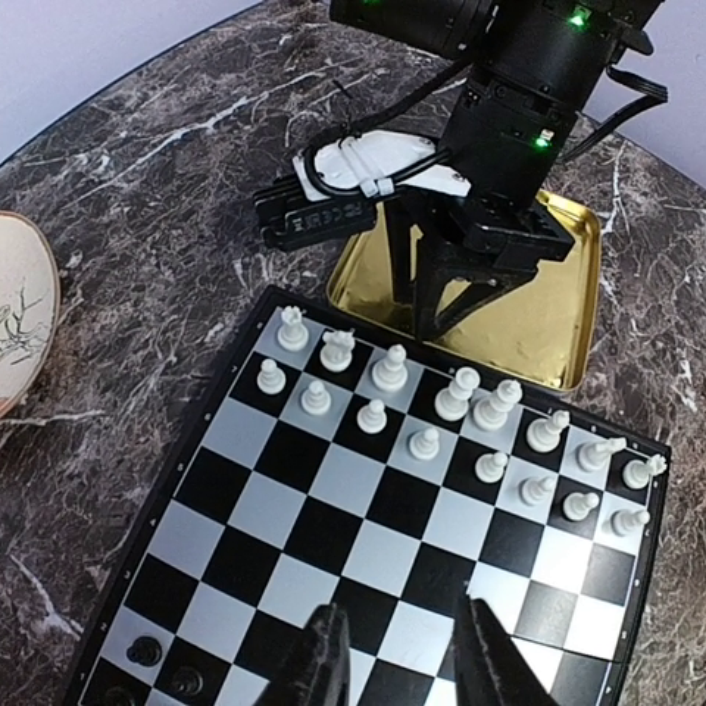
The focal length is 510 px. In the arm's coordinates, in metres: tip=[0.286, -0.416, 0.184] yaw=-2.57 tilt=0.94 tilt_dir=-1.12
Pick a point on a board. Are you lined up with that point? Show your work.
Board: pixel (283, 511)
Spot straight below the gripper: (347, 616)
Error right in the image ≈ -0.035 m
Error up in the image ≈ 0.053 m
Image right, in the arm's axes = (cos(yaw), sin(yaw)) = (cos(-2.57), sin(-2.57)) = (-0.841, -0.541)
Image up, in the arm's axes = (-sin(yaw), cos(yaw)) = (0.541, -0.841)
Move = error right · image right + error up · image up = -0.035 · (-0.841, -0.541) + 0.053 · (0.541, -0.841) = (0.058, -0.026) m
Goal = tip + move = (0.286, -0.416) + (0.058, -0.026) = (0.344, -0.442) m
Distance to move = √(0.058² + (-0.026)²) = 0.064 m
Lined up (within 0.02 m)? 0.064 ≥ 0.02, so no
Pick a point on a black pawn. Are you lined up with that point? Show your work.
Black pawn: pixel (143, 653)
Spot straight below the gripper: (347, 616)
Error right in the image ≈ -0.101 m
Error up in the image ≈ -0.028 m
Image right, in the arm's axes = (cos(yaw), sin(yaw)) = (cos(-2.57), sin(-2.57)) = (-0.841, -0.541)
Image up, in the arm's axes = (-sin(yaw), cos(yaw)) = (0.541, -0.841)
Move = error right · image right + error up · image up = -0.101 · (-0.841, -0.541) + (-0.028) · (0.541, -0.841) = (0.070, 0.078) m
Goal = tip + move = (0.286, -0.416) + (0.070, 0.078) = (0.356, -0.338) m
Distance to move = √(0.070² + 0.078²) = 0.105 m
Lined up (within 0.02 m)? 0.105 ≥ 0.02, so no
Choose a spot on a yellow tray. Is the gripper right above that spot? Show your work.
Yellow tray: pixel (531, 334)
Spot straight below the gripper: (347, 616)
Error right in the image ≈ 0.119 m
Error up in the image ≈ 0.176 m
Image right, in the arm's axes = (cos(yaw), sin(yaw)) = (cos(-2.57), sin(-2.57)) = (-0.841, -0.541)
Image up, in the arm's axes = (-sin(yaw), cos(yaw)) = (0.541, -0.841)
Move = error right · image right + error up · image up = 0.119 · (-0.841, -0.541) + 0.176 · (0.541, -0.841) = (-0.005, -0.212) m
Goal = tip + move = (0.286, -0.416) + (-0.005, -0.212) = (0.281, -0.628) m
Distance to move = √((-0.005)² + (-0.212)²) = 0.212 m
Lined up (within 0.02 m)? 0.212 ≥ 0.02, so no
